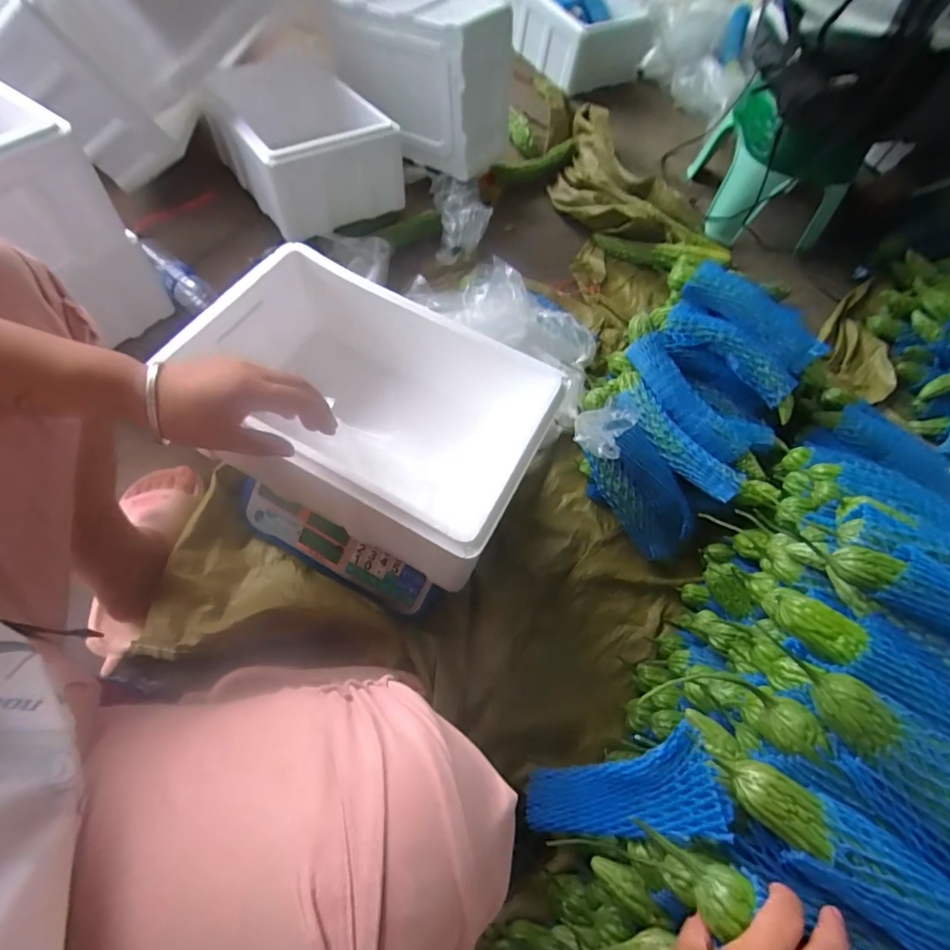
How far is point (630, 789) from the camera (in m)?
0.444
